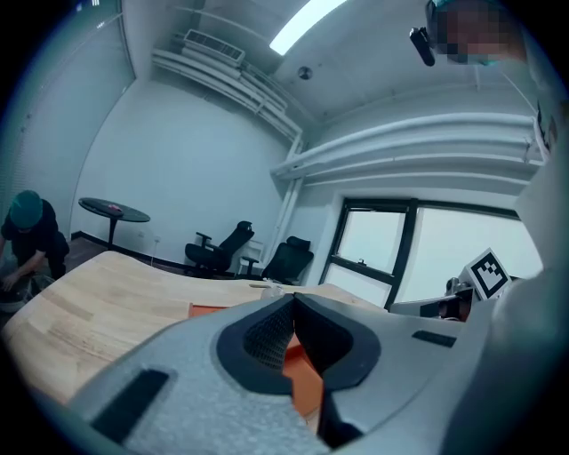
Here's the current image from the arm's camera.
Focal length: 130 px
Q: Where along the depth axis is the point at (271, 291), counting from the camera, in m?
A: Its depth is about 0.29 m.
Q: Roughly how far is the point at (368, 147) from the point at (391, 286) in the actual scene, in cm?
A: Close to 140 cm.
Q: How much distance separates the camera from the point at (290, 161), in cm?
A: Somewhere near 181 cm.
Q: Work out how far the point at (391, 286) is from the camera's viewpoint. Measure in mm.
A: It's 1086 mm away.
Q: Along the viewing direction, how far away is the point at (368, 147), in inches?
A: 43 in or so.
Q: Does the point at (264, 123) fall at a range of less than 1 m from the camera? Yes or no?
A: no
